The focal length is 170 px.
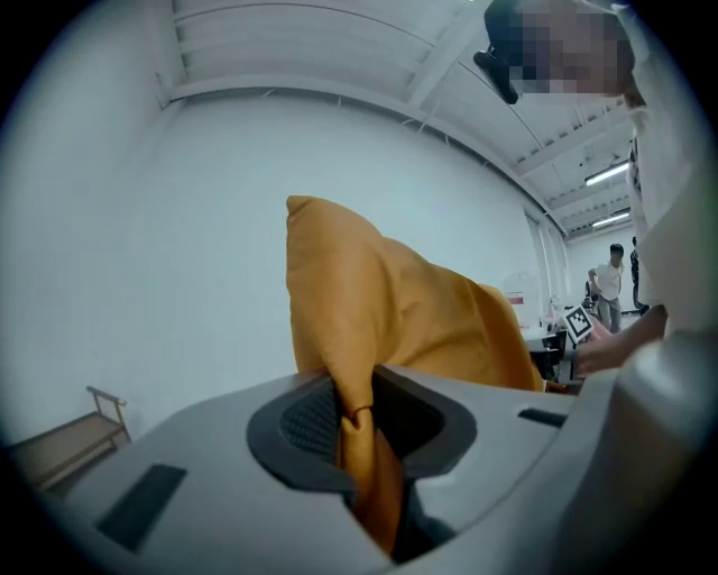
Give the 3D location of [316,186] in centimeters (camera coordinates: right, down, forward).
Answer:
(-21.2, -51.0, 81.1)

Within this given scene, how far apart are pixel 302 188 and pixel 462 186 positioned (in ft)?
4.488

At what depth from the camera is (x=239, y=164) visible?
0.691m

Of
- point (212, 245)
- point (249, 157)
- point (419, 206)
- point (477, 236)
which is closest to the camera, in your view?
point (212, 245)

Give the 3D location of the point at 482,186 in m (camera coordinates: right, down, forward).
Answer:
(1.339, -1.028, 1.409)

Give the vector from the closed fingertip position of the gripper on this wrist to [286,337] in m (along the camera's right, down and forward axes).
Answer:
(-0.306, 0.176, 0.557)

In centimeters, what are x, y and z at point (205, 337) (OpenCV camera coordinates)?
(-63.5, 22.8, 55.2)

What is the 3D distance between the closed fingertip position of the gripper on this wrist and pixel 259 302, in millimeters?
684

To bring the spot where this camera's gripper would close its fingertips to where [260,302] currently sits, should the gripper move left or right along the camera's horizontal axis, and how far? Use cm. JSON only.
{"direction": "left", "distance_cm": 41.2}

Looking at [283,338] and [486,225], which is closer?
[283,338]

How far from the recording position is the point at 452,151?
1350 millimetres

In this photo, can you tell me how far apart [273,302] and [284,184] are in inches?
23.44

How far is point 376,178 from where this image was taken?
0.944 metres

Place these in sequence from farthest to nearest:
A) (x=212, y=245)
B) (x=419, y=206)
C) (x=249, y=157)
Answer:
(x=419, y=206) > (x=249, y=157) > (x=212, y=245)

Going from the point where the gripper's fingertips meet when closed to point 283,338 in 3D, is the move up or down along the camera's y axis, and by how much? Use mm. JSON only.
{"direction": "down", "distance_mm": 180}

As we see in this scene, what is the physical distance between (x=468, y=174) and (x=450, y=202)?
0.655 meters

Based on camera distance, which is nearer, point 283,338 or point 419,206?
point 283,338

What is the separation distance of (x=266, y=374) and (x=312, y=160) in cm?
112.3

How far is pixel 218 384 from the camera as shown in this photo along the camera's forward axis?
0.535 meters

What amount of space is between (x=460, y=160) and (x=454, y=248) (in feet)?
3.805

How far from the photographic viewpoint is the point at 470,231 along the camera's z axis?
1161 mm

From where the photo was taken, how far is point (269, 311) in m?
0.660

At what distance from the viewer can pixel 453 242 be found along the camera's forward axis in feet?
3.504

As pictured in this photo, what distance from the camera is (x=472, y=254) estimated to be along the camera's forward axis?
1.121 meters

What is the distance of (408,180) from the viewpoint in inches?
40.65

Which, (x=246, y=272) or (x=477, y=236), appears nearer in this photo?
(x=246, y=272)

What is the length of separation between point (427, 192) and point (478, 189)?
2.706ft
